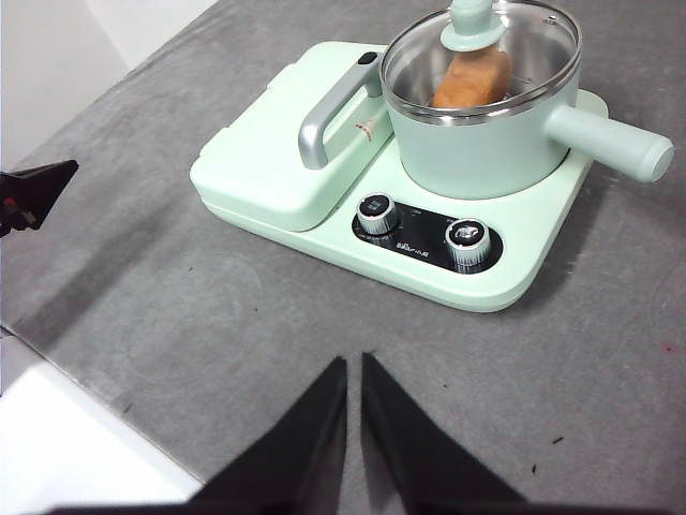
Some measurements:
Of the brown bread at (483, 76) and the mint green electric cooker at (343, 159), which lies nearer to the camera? brown bread
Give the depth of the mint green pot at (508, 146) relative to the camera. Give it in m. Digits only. 0.369
